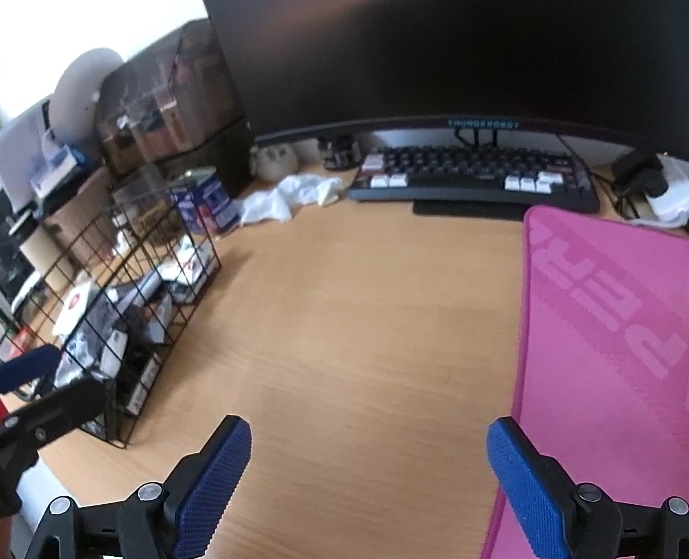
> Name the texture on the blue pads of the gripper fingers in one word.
Ridged
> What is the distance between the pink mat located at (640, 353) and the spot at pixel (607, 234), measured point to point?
15.5 centimeters
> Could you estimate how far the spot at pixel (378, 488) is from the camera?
18.6 centimeters
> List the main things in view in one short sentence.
A monitor, a keyboard, a pink mat, a crumpled white tissue and a black wire basket of small items are on a wooden desk.
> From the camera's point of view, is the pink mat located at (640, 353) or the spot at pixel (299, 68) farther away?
The spot at pixel (299, 68)
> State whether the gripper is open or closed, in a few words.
It is open.
